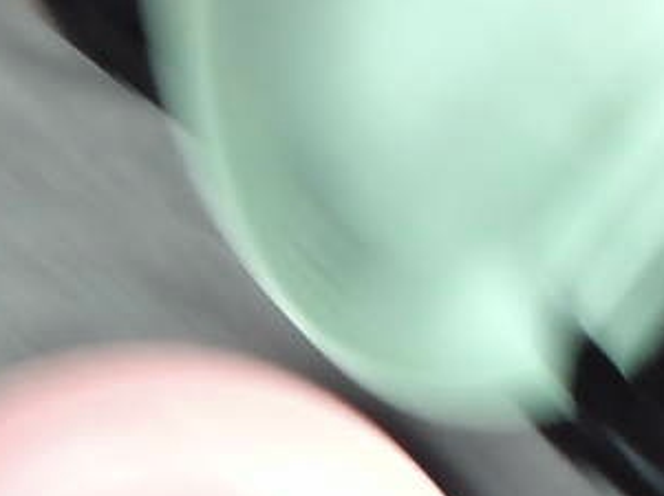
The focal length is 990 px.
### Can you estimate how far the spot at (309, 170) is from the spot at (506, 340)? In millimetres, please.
Estimated: 75 mm.

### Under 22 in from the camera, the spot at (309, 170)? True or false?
true

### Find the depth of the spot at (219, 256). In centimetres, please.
I'd estimate 34.7 cm.

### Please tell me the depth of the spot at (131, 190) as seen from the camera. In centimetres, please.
It's about 36.1 cm away.

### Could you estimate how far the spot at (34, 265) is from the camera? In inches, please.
I'd estimate 13.9 in.

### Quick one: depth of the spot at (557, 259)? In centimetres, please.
Close to 30.0 cm.

